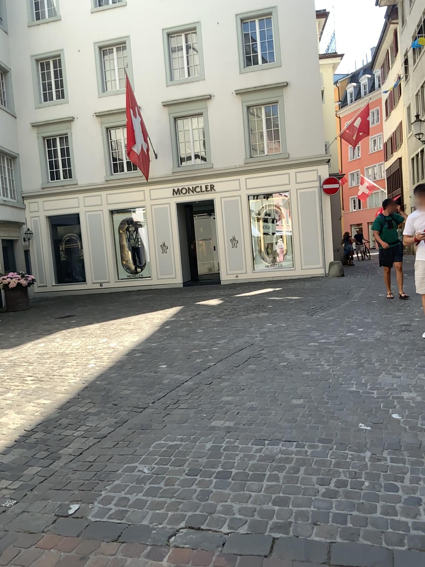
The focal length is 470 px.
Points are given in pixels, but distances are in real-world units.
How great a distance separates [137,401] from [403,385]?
2275 mm

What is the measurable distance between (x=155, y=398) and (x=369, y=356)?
2.20 metres

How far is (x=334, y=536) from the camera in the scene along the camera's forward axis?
209 centimetres

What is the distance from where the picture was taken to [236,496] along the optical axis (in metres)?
2.47

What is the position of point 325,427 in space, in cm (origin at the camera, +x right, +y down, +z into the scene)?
(77, 99, 323)

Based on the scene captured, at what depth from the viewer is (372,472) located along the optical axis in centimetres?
261

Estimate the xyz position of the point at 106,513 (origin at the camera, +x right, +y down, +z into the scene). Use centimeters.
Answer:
(-55, 120, 245)

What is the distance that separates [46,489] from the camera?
2.78 metres

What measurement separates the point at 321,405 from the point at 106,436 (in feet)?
5.37

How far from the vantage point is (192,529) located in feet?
7.35

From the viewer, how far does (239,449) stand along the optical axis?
301cm

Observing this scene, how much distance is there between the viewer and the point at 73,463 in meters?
3.08

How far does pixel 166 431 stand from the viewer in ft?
11.3

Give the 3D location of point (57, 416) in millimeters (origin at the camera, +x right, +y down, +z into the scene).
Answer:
(-1310, 1130, 3977)

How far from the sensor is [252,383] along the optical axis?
175 inches
